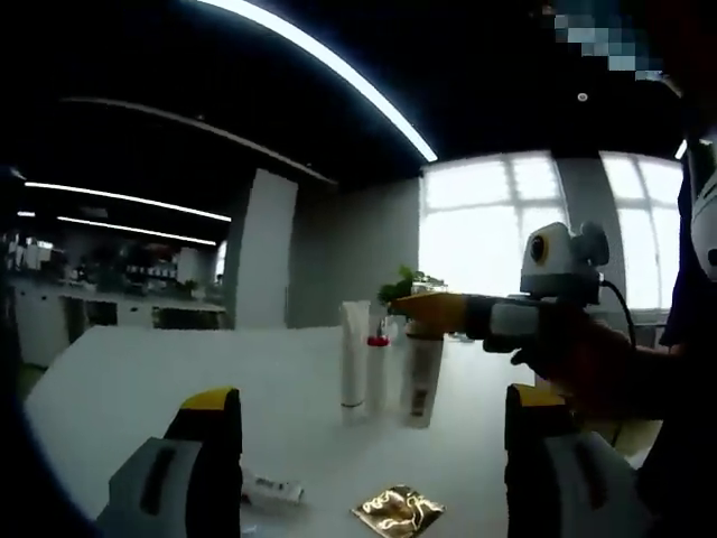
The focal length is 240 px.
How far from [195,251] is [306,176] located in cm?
301.9

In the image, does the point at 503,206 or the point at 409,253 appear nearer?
the point at 503,206

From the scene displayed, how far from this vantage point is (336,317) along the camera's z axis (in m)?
3.211

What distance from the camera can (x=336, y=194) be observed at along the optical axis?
3.496 meters

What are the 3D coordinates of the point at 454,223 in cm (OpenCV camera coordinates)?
(94.5, -66.0, 249.5)

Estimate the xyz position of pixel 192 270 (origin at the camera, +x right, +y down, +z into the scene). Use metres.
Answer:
(-3.696, -0.245, 3.916)

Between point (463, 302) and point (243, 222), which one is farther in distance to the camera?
point (243, 222)

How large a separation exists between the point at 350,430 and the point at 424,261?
8.158 feet

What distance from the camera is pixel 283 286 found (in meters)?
2.978

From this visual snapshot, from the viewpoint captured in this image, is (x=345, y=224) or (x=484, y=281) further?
(x=345, y=224)

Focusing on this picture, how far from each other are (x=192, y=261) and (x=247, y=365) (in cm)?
482.0

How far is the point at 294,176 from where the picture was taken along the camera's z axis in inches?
119.40

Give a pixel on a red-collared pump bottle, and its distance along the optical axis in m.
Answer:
(378, 364), 0.363 m

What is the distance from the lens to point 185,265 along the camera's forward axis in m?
3.792

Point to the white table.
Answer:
(136,382)

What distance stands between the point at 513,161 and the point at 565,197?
736 mm

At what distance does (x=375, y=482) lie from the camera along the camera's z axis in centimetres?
18.0

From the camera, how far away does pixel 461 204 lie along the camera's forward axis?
2467 mm

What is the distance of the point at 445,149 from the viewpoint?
2.583 m
